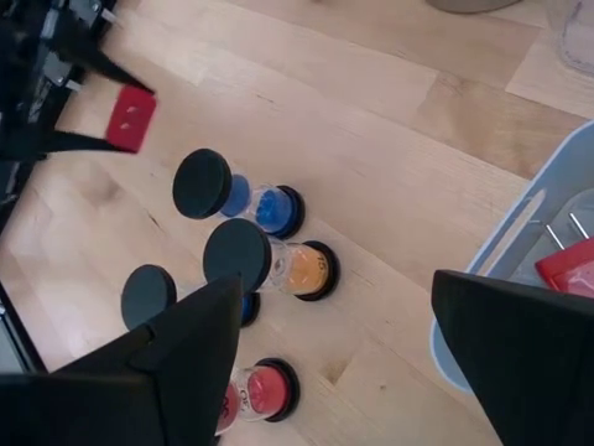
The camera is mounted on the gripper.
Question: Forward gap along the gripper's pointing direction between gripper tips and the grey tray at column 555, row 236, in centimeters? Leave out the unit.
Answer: 12.1

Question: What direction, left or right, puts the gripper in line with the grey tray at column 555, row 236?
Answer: right

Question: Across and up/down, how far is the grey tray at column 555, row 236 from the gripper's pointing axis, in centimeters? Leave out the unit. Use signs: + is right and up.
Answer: [13.6, -3.4]

